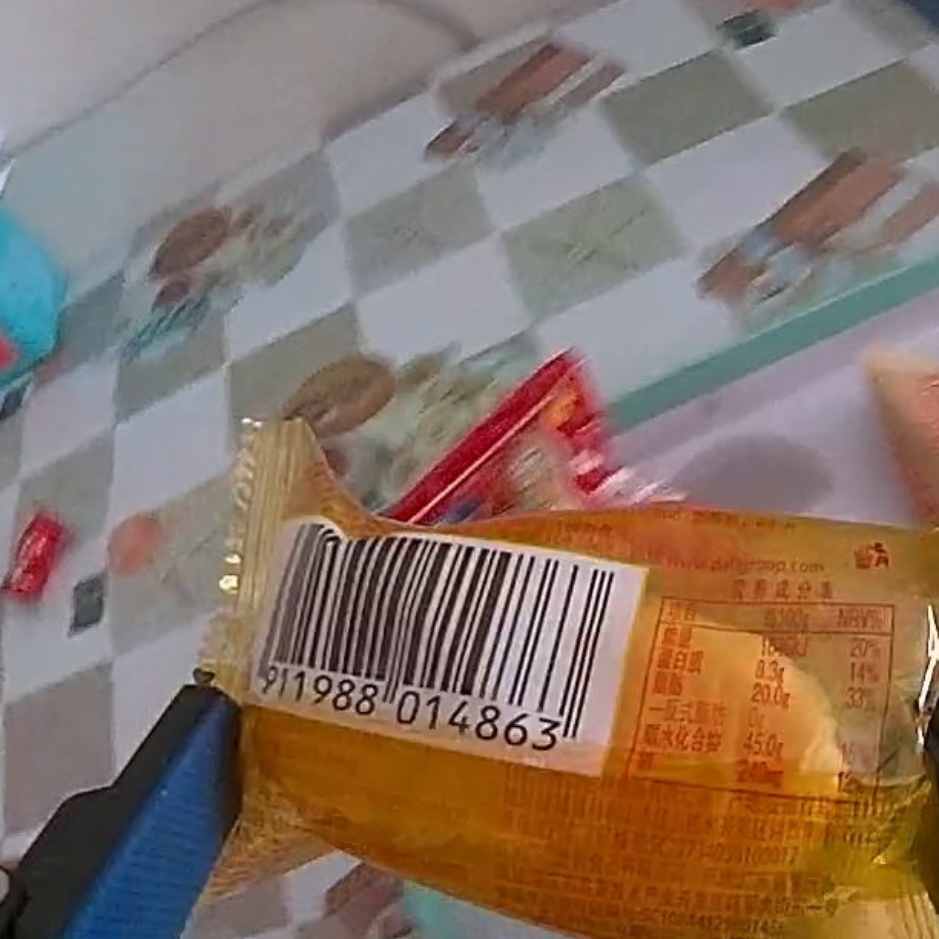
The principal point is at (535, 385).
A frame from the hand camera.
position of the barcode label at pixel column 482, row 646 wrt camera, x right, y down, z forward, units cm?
(-0.8, 2.3, 10.0)

